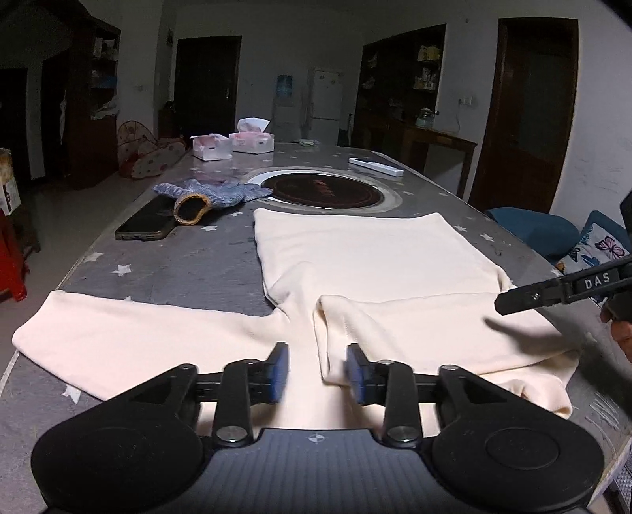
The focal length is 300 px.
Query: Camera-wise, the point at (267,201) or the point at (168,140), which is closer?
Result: point at (267,201)
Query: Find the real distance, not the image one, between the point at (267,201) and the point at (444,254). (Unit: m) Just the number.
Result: 0.28
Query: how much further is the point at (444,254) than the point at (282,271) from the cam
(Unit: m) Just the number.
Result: 0.07
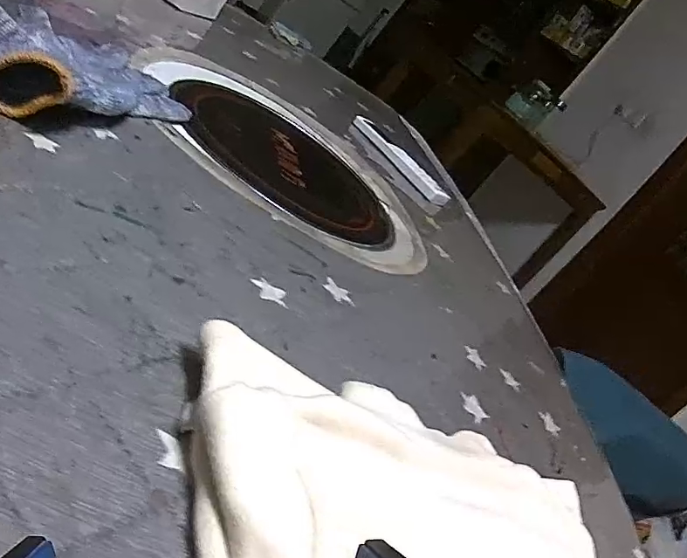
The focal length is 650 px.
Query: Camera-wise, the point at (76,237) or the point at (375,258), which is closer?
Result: point at (76,237)
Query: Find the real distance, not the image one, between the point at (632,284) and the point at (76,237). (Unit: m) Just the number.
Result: 2.55
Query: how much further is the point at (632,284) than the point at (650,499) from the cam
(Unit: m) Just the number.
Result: 1.03
